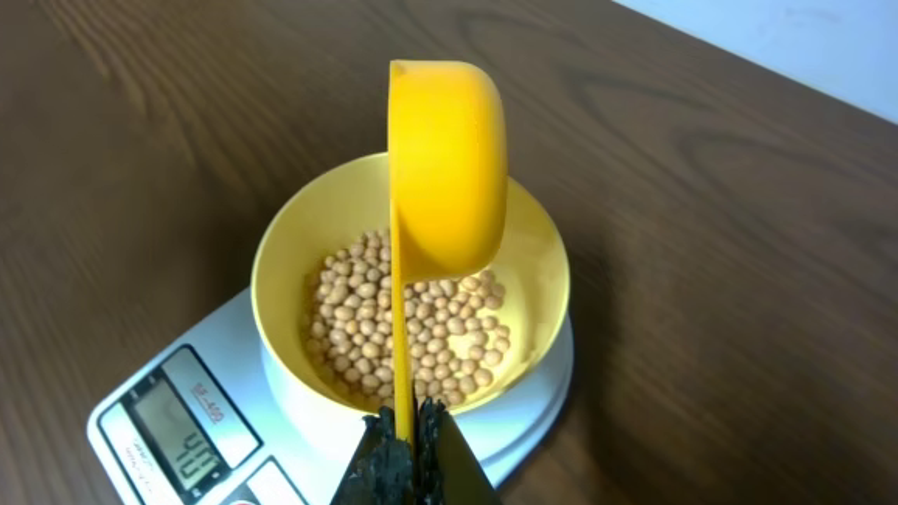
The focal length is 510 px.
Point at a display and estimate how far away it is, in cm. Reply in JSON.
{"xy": [177, 435], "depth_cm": 22.8}
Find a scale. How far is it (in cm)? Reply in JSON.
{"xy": [222, 476], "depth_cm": 21.7}
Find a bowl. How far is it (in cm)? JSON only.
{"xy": [336, 208], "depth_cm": 22.9}
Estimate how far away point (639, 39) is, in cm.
39.1
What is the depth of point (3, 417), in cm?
25.7
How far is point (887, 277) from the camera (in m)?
0.273
